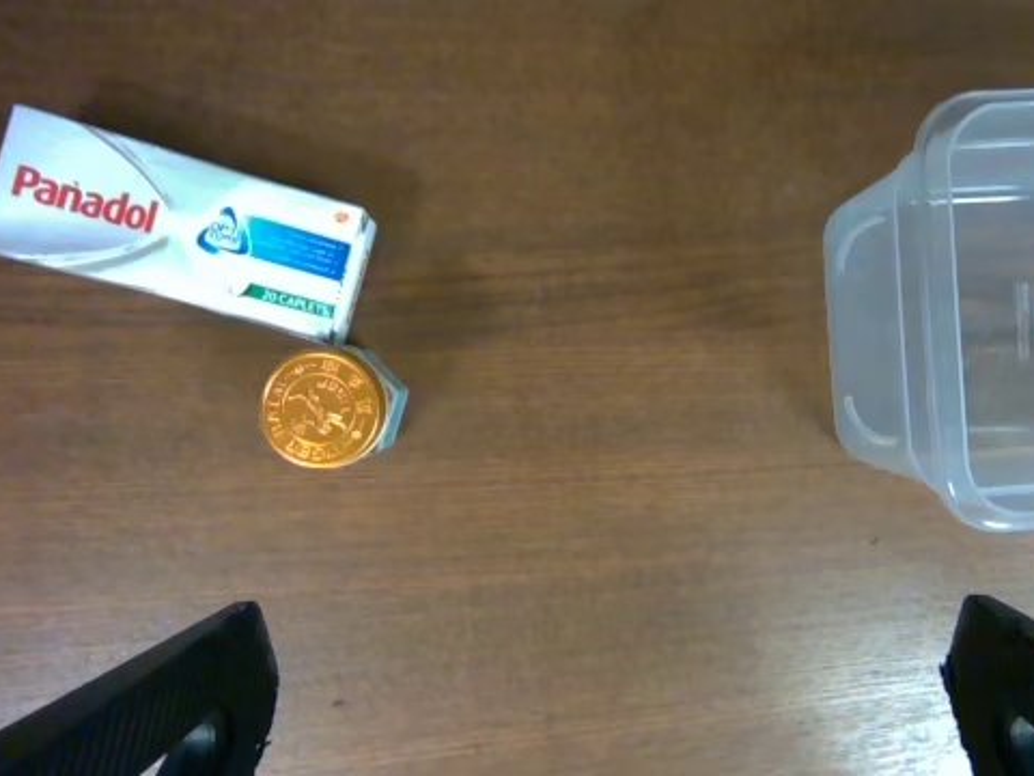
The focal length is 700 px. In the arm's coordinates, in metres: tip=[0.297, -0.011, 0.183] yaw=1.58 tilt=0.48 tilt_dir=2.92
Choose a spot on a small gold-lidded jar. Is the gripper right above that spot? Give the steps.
Small gold-lidded jar: at (330, 395)
Going straight down, the gripper lands at: (557, 476)
Gap right in the picture ≈ -0.076 m
Gap up in the picture ≈ 0.033 m
Picture right, in the arm's axes = (cos(yaw), sin(yaw)) = (cos(1.58), sin(1.58)) = (-0.009, 1.000)
Picture up, in the arm's axes = (-sin(yaw), cos(yaw)) = (-1.000, -0.009)
Move = gap right * picture right + gap up * picture up = -0.076 * (-0.009, 1.000) + 0.033 * (-1.000, -0.009) = (-0.032, -0.076) m
New position = tip + move = (0.297, -0.011) + (-0.032, -0.076) = (0.265, -0.087) m
Length of the move = sqrt((-0.032)^2 + (-0.076)^2) = 0.082 m
Lined up (within 0.02 m)? 0.082 >= 0.02, so no
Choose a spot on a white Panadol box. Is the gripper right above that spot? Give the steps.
White Panadol box: at (115, 212)
Going straight down, the gripper lands at: (557, 476)
Gap right in the picture ≈ -0.155 m
Gap up in the picture ≈ 0.094 m
Picture right, in the arm's axes = (cos(yaw), sin(yaw)) = (cos(1.58), sin(1.58)) = (-0.009, 1.000)
Picture up, in the arm's axes = (-sin(yaw), cos(yaw)) = (-1.000, -0.009)
Move = gap right * picture right + gap up * picture up = -0.155 * (-0.009, 1.000) + 0.094 * (-1.000, -0.009) = (-0.093, -0.156) m
New position = tip + move = (0.297, -0.011) + (-0.093, -0.156) = (0.204, -0.167) m
Length of the move = sqrt((-0.093)^2 + (-0.156)^2) = 0.182 m
Lined up (within 0.02 m)? 0.182 >= 0.02, so no
